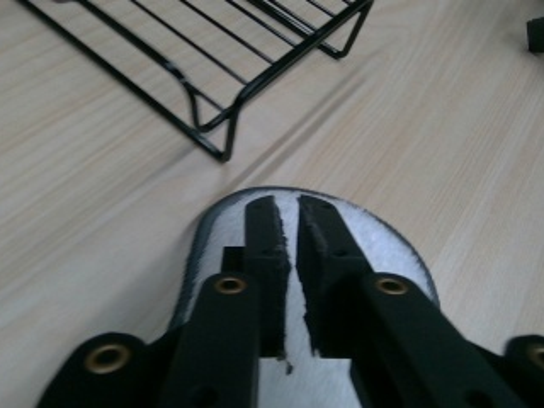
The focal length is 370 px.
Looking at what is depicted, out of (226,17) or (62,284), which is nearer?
(62,284)

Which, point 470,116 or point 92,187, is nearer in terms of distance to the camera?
point 92,187

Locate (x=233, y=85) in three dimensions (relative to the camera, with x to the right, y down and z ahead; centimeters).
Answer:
(-2.0, -6.2, 19.4)

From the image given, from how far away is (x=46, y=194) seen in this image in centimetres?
14.5

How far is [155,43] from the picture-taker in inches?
7.76

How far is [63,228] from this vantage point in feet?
0.461

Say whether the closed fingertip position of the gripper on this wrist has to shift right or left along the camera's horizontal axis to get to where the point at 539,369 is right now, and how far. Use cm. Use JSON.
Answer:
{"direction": "right", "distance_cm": 3.5}

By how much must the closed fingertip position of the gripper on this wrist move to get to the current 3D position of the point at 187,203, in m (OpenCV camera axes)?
(-0.041, -0.008, 0.043)

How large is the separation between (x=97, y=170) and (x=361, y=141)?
129 mm

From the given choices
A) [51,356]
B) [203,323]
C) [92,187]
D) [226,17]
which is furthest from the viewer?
[226,17]

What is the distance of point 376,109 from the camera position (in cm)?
20.9

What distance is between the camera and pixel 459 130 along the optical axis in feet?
0.709

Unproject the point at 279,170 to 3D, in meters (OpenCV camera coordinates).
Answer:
(0.003, -0.016, 0.175)

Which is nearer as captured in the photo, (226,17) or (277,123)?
(277,123)

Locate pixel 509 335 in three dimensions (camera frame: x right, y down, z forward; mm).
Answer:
(101, 56, 161)

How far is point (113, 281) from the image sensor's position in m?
0.135

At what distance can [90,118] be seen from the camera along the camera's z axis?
166mm

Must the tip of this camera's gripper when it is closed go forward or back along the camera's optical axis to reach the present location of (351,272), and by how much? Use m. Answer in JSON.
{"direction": "back", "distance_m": 0.036}

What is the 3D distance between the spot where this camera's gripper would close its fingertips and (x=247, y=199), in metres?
0.048

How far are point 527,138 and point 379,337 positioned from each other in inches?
8.64

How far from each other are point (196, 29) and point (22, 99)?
0.099 metres

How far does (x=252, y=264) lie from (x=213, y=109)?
0.123m

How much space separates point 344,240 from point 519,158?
183 mm

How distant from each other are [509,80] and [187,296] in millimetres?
251

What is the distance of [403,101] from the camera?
0.218 metres

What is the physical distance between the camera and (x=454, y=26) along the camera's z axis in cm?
26.9

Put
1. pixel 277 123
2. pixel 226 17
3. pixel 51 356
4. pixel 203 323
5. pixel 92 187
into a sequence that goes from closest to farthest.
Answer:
pixel 203 323, pixel 51 356, pixel 92 187, pixel 277 123, pixel 226 17
